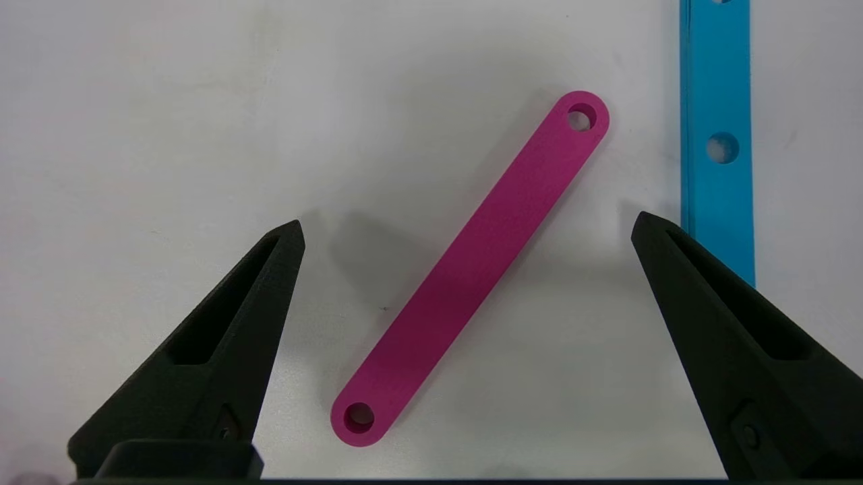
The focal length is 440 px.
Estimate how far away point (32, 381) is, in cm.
13.7
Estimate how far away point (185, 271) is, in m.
0.139
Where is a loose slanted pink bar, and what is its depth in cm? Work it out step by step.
Pixel: (472, 269)
Edges: (342, 441), (598, 97)
Size in pixels = √((598 - 342)² + (441 - 97)²) = 429 px
Physical size ≈ 12.8 cm
Depth = focal length · physical size / size in pixels = 440 · 12.8 / 429 = 13.1 cm
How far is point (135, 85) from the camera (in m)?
0.143
